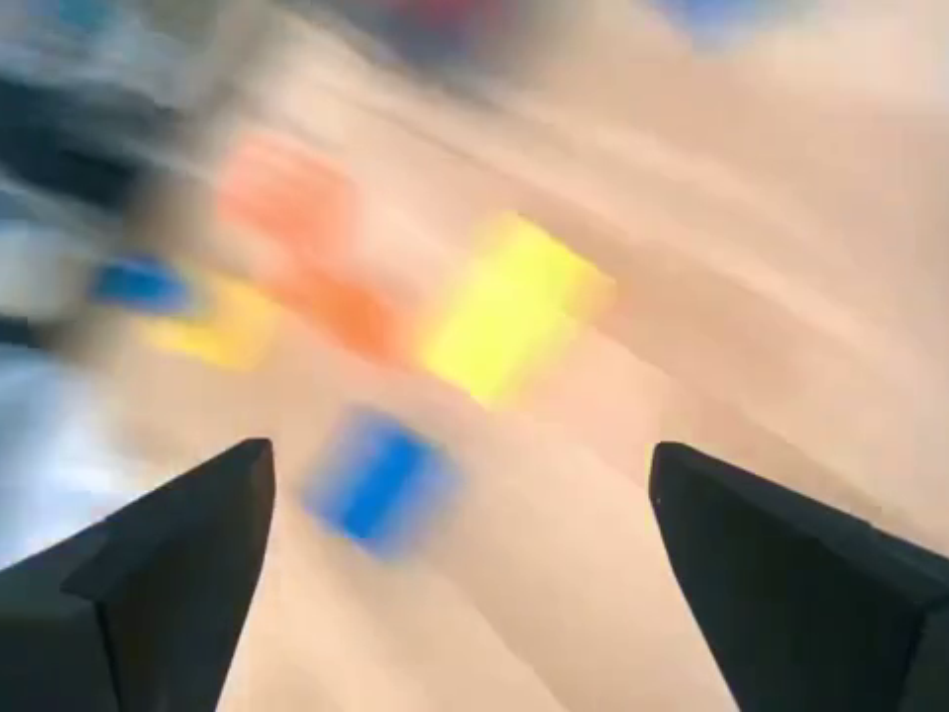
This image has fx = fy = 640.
Q: Suppose each object is pasted where the other one was. Is the yellow block near [532, 287] now to the right or left of the orange block near [285, 190]? Format: JSON
A: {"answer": "left"}
Q: Would a robot that believes the yellow block near [532, 287] is further right than the blue block near [388, 481] in this view be mistaken? Format: JSON
A: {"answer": "no"}
